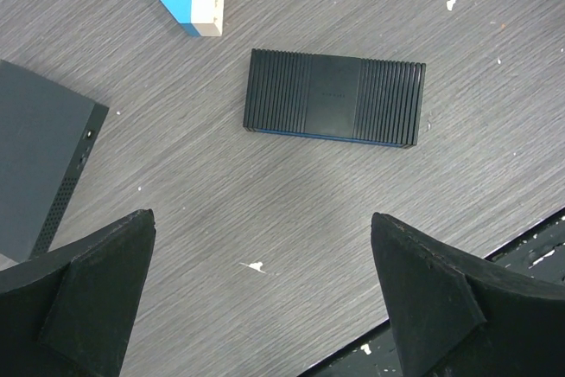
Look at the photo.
How deep is the black switch box at (37, 125) relative to the fingertips, in the gripper's pointing direction? -> 15.8 centimeters
Check whether the black switch box at (37, 125) lies right of the TCP. Return a boolean. -> false
